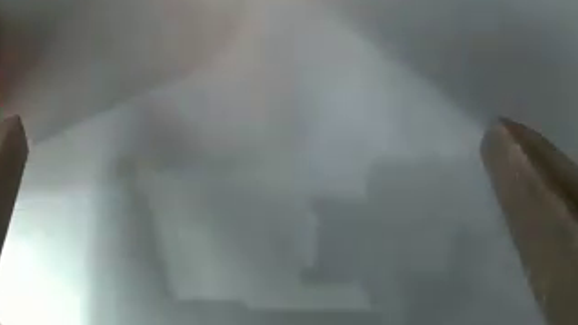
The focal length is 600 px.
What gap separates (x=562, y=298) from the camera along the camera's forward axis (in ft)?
0.33

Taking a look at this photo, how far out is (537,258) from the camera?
0.11m

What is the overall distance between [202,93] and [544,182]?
10.3cm

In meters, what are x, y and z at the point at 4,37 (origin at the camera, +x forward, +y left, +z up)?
(0.177, 0.090, 0.040)

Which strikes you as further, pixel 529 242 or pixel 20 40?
pixel 20 40

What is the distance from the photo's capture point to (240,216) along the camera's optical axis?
17.0 cm

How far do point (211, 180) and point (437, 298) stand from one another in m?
0.07

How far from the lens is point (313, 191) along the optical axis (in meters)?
0.18

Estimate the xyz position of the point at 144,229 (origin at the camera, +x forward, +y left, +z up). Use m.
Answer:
(0.165, 0.041, -0.019)

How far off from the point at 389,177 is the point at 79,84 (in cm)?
9.8

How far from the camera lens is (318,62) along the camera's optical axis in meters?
0.19

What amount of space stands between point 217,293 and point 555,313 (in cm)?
8.7

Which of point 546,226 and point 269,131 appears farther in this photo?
point 269,131

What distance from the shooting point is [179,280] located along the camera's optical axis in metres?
0.16

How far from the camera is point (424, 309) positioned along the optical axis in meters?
0.17

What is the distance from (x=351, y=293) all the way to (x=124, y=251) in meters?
0.06

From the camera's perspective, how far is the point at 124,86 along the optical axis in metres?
0.18

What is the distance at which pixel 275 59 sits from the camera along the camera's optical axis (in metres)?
0.19

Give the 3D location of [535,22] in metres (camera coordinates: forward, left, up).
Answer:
(0.207, -0.079, 0.046)

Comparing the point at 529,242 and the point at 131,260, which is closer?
the point at 529,242

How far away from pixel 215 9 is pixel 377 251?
3.53 inches
